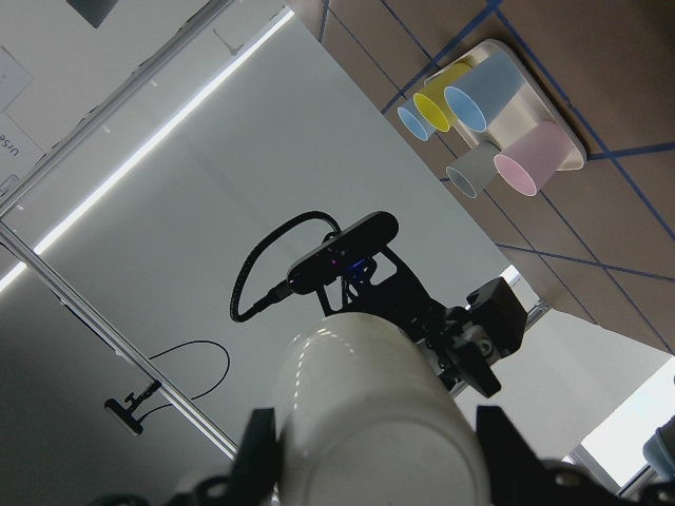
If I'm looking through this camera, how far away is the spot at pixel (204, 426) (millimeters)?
~1331 mm

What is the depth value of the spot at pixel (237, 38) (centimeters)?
~233.6 cm

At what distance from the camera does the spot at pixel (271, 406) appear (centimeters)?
~15.5 cm

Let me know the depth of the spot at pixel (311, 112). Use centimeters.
~242.3 cm

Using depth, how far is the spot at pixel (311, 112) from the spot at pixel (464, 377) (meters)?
~2.307 m

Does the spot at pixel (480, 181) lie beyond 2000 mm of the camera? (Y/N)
N

